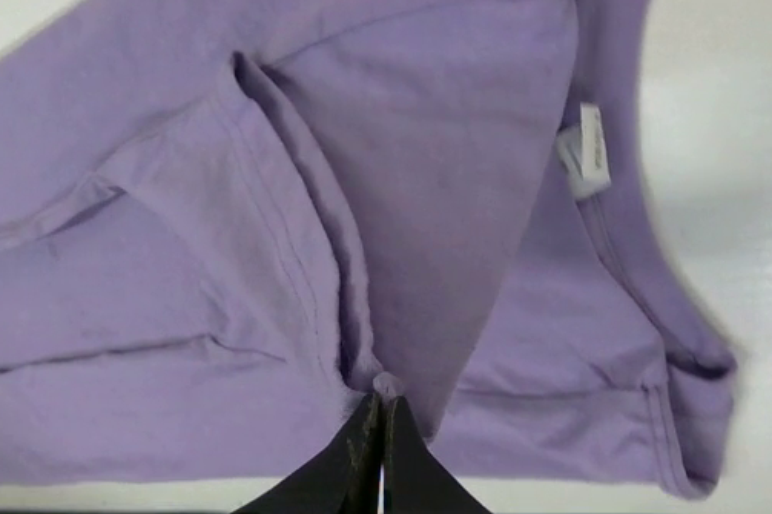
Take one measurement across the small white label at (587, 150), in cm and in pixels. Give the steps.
Real size ≈ 1.6 cm
Edges: (559, 155), (604, 148)
Apparent size = √((604 - 559)² + (155 - 148)²) = 46 px
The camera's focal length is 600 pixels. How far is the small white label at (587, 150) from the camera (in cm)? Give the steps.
Depth = focal length · real size / apparent size = 600 · 1.6 / 46 = 20.9 cm
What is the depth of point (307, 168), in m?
0.248
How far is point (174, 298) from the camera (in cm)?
33.5
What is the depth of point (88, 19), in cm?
26.8
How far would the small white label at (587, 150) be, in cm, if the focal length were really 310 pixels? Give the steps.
Depth = focal length · real size / apparent size = 310 · 1.6 / 46 = 10.8 cm
